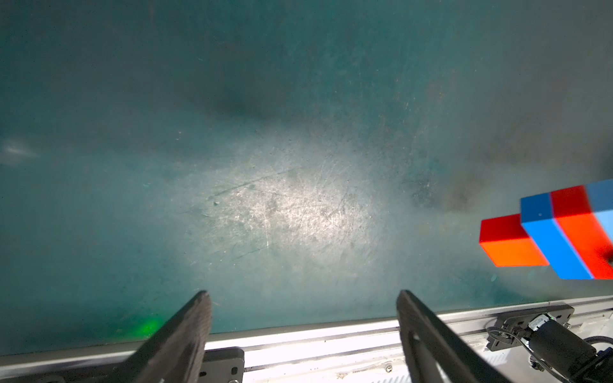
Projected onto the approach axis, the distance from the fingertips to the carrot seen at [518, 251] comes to 7.1 centimeters.
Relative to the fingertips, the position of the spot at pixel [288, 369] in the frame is lower.
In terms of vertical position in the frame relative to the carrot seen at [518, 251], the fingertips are further down.
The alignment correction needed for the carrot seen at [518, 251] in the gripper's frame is 17.5 centimeters right and 3.5 centimeters down.
